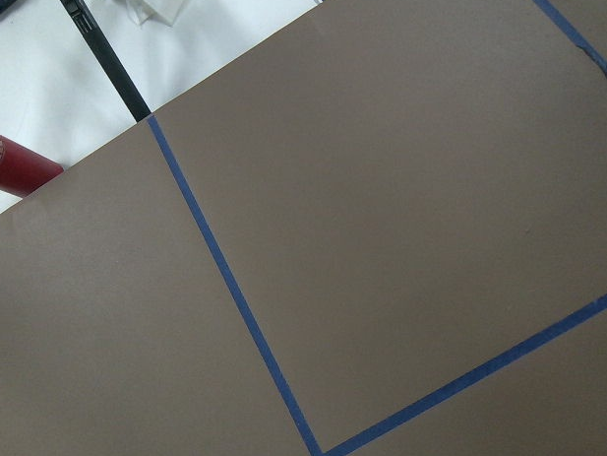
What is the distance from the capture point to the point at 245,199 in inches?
18.41

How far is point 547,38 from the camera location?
0.44 m

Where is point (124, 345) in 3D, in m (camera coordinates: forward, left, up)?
(0.460, 0.181, -0.118)

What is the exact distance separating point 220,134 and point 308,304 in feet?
0.67

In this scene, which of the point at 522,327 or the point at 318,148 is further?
the point at 318,148

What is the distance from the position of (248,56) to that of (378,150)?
0.604 ft

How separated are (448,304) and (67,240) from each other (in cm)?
40.4

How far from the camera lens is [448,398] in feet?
1.26

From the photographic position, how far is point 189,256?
46.7 cm

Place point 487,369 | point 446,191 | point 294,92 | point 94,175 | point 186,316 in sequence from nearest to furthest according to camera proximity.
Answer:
point 487,369 → point 446,191 → point 186,316 → point 294,92 → point 94,175

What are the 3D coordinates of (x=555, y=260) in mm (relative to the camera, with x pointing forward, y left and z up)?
(391, -215, -28)

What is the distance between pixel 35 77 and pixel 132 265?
1.413 feet

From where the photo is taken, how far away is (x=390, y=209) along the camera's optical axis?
43.3 cm

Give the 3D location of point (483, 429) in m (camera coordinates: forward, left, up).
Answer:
(0.374, -0.147, -0.165)

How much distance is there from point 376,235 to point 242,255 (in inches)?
5.23

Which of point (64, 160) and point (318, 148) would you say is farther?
point (64, 160)

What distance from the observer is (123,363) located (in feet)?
1.50

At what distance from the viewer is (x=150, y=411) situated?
0.44 meters

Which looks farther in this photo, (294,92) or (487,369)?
(294,92)

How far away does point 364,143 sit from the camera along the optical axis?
45.3 centimetres

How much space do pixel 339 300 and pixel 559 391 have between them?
192mm

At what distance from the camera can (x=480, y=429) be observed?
374 millimetres

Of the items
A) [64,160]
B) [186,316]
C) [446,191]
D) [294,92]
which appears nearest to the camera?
[446,191]
